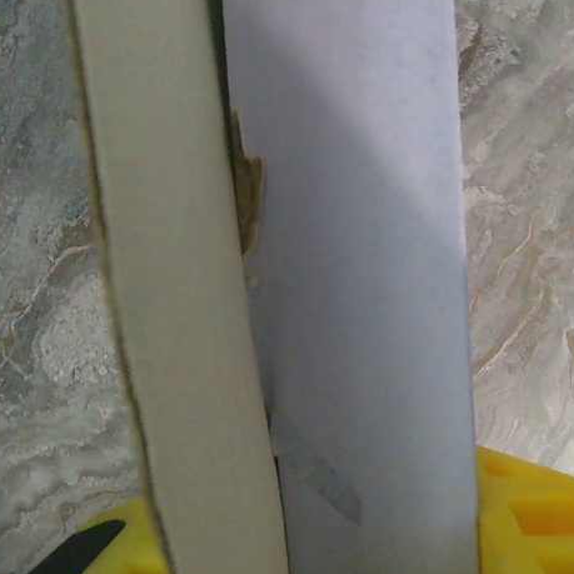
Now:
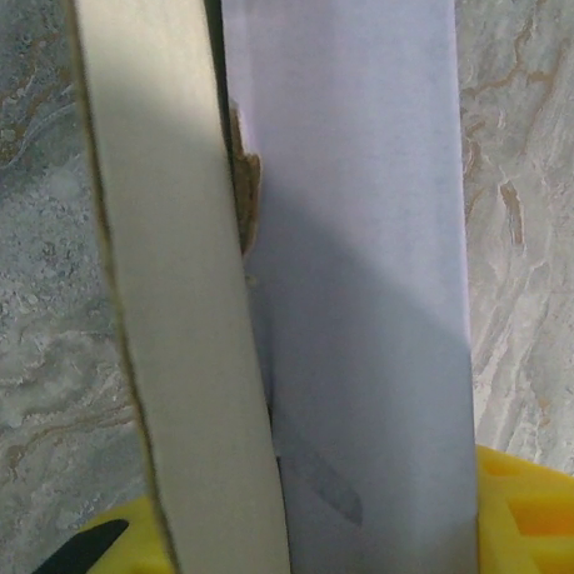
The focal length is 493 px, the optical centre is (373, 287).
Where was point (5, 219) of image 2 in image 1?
[88, 293]
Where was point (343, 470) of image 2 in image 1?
moved
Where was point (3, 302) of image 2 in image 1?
[75, 369]
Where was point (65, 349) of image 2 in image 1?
[126, 421]
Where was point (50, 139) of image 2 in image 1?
hidden
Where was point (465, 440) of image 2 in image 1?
moved
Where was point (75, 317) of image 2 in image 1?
hidden
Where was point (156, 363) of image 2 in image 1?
on the gripper
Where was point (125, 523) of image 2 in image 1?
on the gripper
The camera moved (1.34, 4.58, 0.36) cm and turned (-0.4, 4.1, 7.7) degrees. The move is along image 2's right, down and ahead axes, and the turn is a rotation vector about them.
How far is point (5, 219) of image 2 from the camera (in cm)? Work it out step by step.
In image 1: (88, 293)
Lens distortion: too large to triangulate
Depth ≈ 19.4 cm
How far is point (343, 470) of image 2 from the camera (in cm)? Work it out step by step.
In image 1: it moved, so can't triangulate
Depth ≈ 6.5 cm
